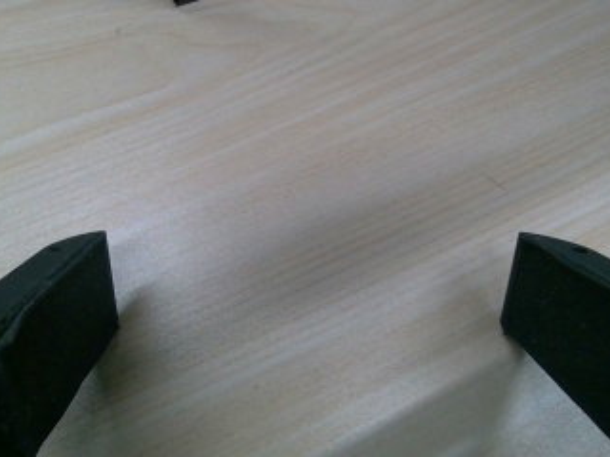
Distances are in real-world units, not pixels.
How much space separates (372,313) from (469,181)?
1.93 inches

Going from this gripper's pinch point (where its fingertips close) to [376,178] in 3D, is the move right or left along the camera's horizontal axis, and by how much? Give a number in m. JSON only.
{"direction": "right", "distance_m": 0.020}

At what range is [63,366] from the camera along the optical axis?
2.68 inches

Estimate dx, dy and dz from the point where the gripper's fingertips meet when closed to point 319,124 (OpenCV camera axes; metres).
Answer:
(0.004, -0.039, 0.013)

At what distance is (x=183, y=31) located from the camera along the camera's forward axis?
0.14m

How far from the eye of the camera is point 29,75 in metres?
0.13

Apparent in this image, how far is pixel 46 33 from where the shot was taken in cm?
13.8

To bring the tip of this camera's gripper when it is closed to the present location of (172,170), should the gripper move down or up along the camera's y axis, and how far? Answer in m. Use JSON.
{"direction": "up", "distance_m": 0.024}

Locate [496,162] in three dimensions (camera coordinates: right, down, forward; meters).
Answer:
(0.055, -0.019, 0.125)

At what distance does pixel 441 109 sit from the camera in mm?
132

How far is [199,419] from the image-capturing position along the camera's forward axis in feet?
0.29

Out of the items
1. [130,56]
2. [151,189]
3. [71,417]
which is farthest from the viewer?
[130,56]

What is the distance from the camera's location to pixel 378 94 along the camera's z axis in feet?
0.44

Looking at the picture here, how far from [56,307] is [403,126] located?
0.10m

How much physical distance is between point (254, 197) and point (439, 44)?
8.7cm

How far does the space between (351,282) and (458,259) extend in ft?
0.10

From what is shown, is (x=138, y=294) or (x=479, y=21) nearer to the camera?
(x=138, y=294)

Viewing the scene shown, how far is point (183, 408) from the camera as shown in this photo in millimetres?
90

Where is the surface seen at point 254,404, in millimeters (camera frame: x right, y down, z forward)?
(-11, 39, 92)

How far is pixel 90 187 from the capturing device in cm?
11.2

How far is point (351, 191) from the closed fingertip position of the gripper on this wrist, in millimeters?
22

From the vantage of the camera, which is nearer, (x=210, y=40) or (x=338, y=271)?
(x=338, y=271)

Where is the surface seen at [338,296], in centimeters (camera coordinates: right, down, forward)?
(0.8, 1.7, 10.4)

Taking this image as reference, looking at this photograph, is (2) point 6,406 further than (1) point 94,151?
No

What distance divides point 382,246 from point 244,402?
0.169 feet

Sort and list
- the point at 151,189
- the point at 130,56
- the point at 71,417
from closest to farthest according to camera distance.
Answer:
the point at 71,417, the point at 151,189, the point at 130,56

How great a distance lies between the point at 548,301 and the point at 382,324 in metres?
0.04
